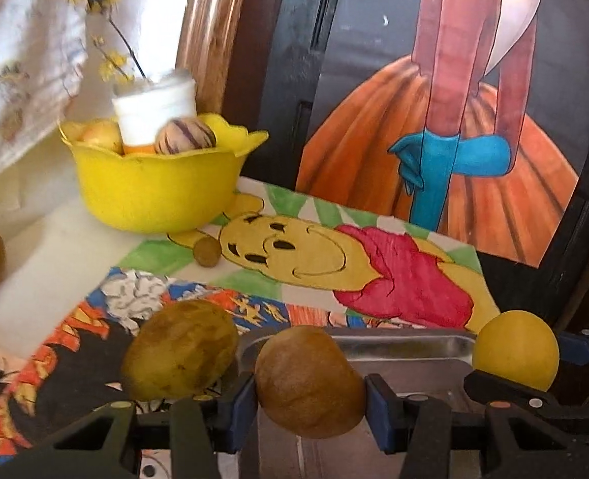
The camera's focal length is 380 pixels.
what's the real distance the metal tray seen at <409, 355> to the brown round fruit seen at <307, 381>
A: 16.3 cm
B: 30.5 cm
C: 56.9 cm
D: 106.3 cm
A
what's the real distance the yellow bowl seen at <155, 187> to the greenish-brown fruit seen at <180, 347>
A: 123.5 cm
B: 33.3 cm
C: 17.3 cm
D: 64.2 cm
C
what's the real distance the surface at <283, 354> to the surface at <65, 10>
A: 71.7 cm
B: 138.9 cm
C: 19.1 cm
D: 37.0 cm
D
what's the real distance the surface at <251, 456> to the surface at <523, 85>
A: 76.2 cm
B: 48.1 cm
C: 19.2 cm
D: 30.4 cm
A
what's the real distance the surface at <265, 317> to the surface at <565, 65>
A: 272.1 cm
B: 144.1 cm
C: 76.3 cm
C
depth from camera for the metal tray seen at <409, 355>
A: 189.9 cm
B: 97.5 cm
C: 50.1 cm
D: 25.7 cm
D
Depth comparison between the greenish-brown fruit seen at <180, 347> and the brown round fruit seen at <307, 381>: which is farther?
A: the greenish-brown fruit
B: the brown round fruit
A
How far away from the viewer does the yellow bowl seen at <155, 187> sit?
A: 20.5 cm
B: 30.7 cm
B
